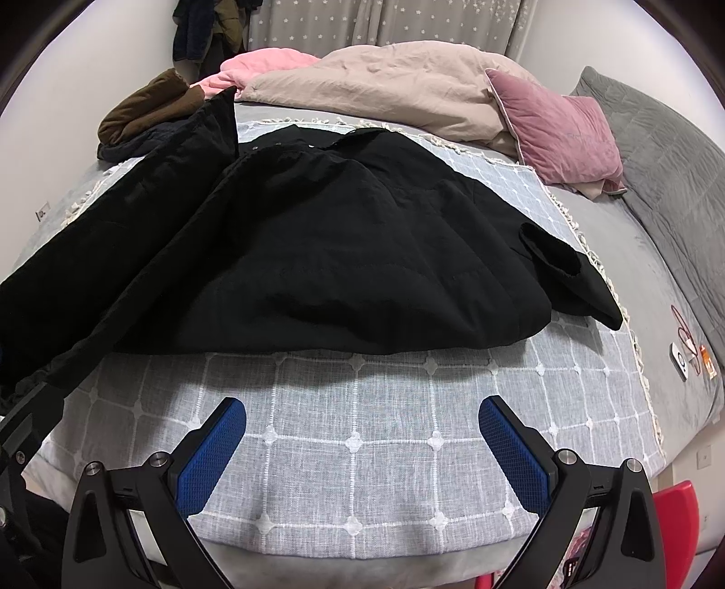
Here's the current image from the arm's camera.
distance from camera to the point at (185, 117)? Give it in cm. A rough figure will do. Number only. 47
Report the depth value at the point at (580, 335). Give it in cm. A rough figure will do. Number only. 30
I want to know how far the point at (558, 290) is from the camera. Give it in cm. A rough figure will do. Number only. 32
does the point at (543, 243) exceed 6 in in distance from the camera yes
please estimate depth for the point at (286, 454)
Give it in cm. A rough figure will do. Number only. 19
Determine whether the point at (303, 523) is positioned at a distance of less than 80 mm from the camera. no
